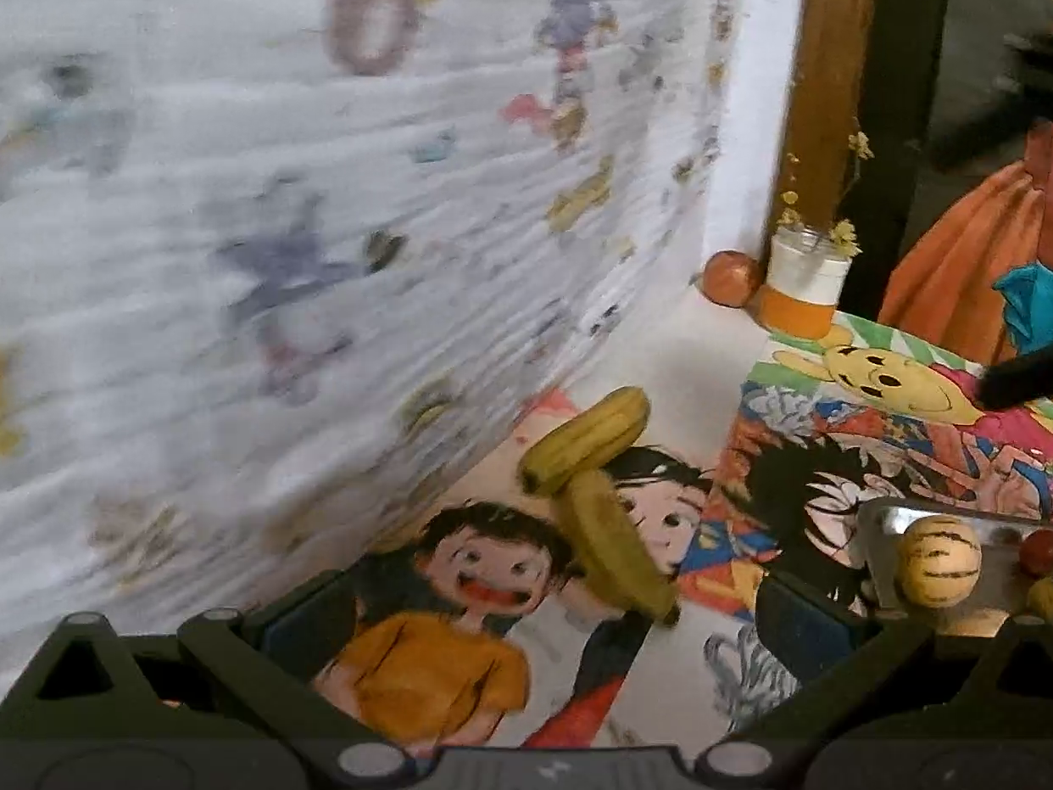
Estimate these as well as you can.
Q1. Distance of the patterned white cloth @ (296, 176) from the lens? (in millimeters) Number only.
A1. 159

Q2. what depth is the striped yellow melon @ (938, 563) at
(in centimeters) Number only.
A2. 27.9

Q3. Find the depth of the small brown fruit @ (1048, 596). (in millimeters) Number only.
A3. 280

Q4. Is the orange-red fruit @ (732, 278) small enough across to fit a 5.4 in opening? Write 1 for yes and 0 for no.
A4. 1

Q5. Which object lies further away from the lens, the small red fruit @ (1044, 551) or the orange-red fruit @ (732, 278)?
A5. orange-red fruit

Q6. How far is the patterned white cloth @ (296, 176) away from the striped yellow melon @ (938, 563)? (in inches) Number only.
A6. 13.0

